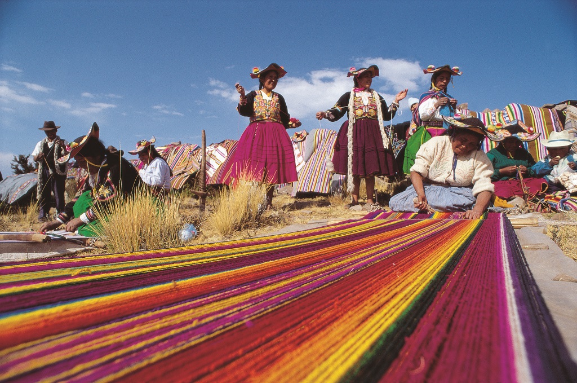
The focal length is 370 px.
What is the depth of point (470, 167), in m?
3.432
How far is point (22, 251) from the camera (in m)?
2.778
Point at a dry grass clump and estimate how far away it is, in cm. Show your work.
Position in the image: (141, 222)
Edge pixels: (101, 227), (180, 218)
Apparent size = sqrt((180 - 101)**2 + (227 - 218)**2) = 80 px
Actual size ~ 64.9 cm
Distance = focal length * actual size / apparent size = 370 * 64.9 / 80 = 300.2 cm
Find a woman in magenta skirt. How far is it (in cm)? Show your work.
Position in the image: (265, 134)
Edge pixels: (264, 68), (267, 206)
Apparent size = sqrt((267 - 264)**2 + (206 - 68)**2) = 138 px
Actual size ~ 163.0 cm
Distance = focal length * actual size / apparent size = 370 * 163.0 / 138 = 437.0 cm
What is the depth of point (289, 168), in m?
4.458
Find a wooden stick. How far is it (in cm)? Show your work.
Position in the image: (203, 174)
Edge pixels: (202, 211), (203, 129)
Apparent size = sqrt((203 - 202)**2 + (211 - 129)**2) = 82 px
Actual size ~ 93.8 cm
Distance = focal length * actual size / apparent size = 370 * 93.8 / 82 = 423.2 cm
